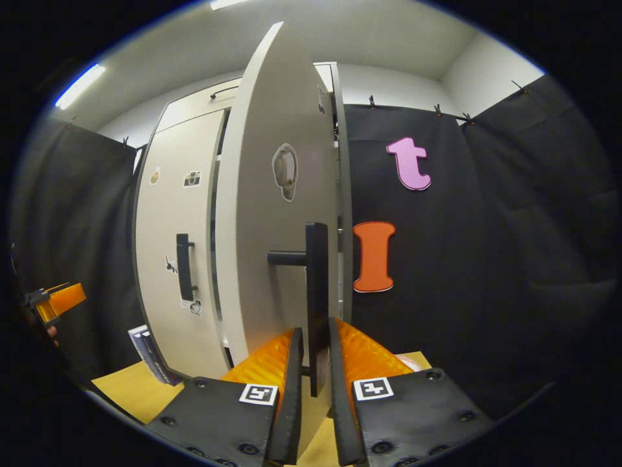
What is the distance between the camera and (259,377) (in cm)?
7.4

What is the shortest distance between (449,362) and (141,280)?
1.25 meters

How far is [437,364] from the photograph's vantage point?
2.166 feet

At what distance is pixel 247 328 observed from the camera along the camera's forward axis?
0.10 meters

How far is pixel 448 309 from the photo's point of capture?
2.215ft

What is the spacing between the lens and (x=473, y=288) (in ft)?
2.12

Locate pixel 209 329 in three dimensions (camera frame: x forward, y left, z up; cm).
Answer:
(34.3, 20.5, -21.7)

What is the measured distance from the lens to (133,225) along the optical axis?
0.37 m

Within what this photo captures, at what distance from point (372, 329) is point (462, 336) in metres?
0.45

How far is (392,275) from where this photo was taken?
0.74 meters

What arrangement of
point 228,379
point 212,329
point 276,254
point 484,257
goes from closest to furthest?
point 228,379 < point 276,254 < point 212,329 < point 484,257

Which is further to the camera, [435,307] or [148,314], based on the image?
[435,307]

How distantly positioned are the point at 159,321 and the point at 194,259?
0.24 m

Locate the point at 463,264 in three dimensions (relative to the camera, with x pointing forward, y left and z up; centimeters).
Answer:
(66.9, -61.6, -13.7)

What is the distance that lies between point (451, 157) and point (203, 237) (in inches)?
37.92

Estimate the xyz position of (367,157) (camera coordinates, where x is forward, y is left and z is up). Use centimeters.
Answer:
(76.4, -22.4, 34.7)

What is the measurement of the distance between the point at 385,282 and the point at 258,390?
778 millimetres

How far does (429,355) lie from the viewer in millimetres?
680

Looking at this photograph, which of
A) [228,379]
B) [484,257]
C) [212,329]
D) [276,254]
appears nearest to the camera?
[228,379]

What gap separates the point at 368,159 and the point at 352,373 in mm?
826

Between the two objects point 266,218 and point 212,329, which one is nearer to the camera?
point 266,218

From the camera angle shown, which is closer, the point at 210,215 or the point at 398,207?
the point at 210,215

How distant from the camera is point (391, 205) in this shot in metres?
0.74
